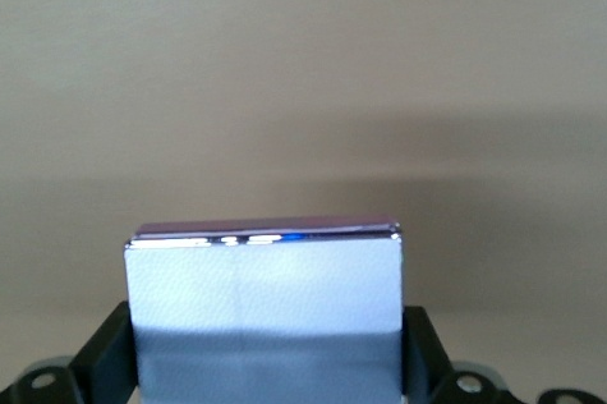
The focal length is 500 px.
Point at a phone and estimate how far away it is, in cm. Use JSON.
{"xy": [265, 318], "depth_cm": 13.3}
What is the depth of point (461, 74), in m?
0.307
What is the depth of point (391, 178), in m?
0.318
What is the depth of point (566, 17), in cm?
30.0
